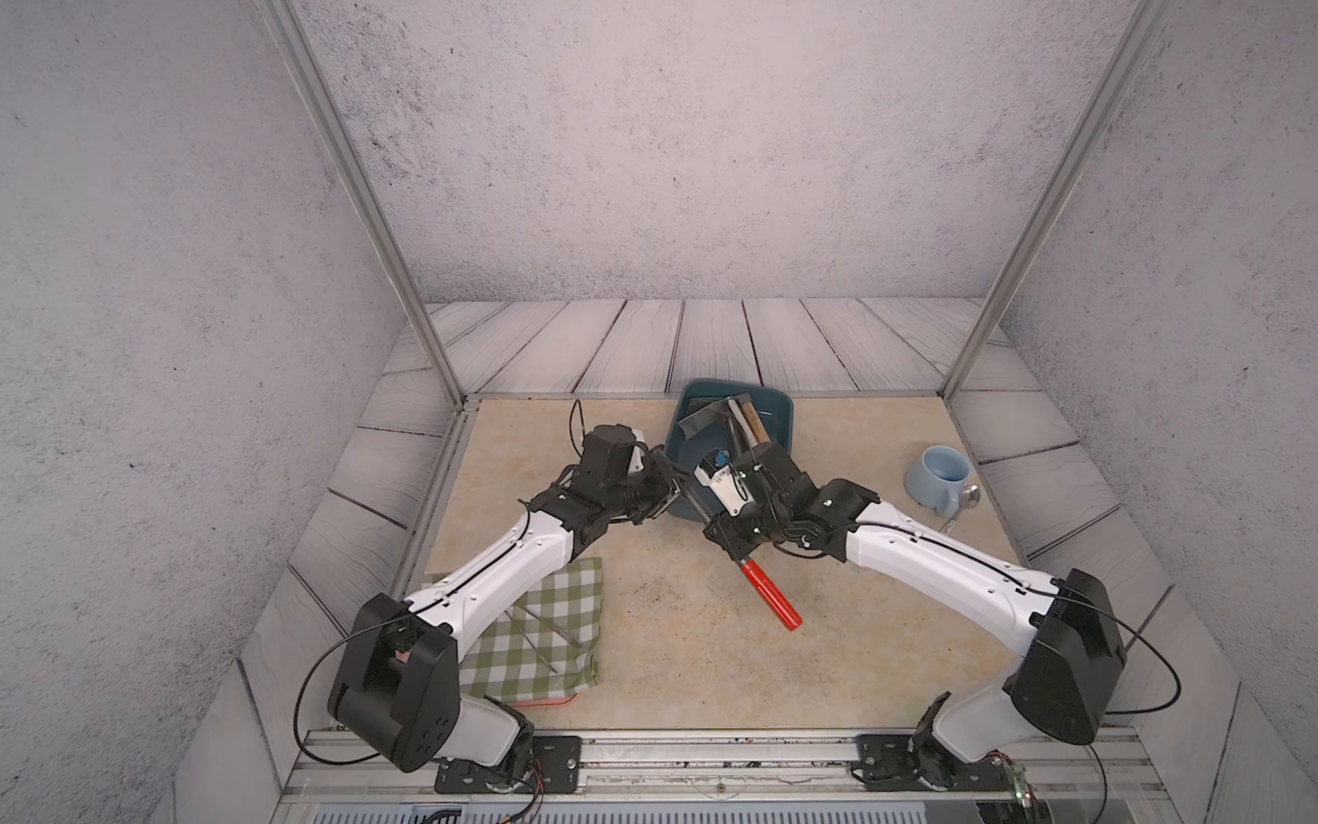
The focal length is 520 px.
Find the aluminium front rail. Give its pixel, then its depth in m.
(1059, 761), 0.765 m
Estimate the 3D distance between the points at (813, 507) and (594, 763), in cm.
51.8
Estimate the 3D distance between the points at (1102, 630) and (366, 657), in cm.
62.4
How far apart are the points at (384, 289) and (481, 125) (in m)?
0.364
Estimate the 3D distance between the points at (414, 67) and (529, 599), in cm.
85.4
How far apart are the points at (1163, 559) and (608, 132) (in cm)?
104.1
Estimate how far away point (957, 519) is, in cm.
101.5
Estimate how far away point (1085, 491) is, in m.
0.875
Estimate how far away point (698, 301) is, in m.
1.079
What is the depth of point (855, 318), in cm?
112.0
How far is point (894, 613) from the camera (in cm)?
89.7
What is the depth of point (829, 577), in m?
0.938
